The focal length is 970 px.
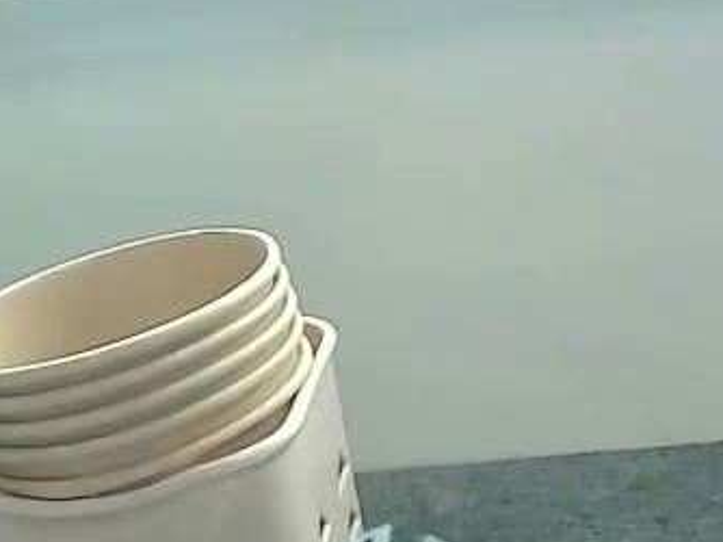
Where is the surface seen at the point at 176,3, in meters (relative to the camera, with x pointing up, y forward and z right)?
(0.111, 0.435, -0.076)

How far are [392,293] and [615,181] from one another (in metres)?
0.116

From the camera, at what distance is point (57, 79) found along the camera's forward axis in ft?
1.497

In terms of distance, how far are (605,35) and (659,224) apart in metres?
0.085

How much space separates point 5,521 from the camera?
19.4cm

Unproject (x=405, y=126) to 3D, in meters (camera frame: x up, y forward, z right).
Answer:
(0.063, 0.436, 0.020)

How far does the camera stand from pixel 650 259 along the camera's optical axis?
0.437 m

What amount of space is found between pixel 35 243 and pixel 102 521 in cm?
31.7

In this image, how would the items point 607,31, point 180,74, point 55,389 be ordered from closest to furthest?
point 55,389
point 607,31
point 180,74

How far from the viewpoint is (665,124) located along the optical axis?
0.416 meters

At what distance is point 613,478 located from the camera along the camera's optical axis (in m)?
0.444

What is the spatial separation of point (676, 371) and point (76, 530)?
33.0cm

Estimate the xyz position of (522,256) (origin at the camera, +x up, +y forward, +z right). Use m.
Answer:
(0.007, 0.447, 0.074)

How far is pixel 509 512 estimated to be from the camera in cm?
43.4

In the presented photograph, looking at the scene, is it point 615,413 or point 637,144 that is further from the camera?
point 615,413

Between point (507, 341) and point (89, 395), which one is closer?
point (89, 395)

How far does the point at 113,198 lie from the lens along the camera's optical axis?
0.471 meters

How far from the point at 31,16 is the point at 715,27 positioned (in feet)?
0.945

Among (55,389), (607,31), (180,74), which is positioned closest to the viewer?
(55,389)

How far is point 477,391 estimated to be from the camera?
1.549 feet

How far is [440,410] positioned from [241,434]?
0.293m

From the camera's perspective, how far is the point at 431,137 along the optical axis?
436 mm

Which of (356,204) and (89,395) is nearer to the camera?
(89,395)
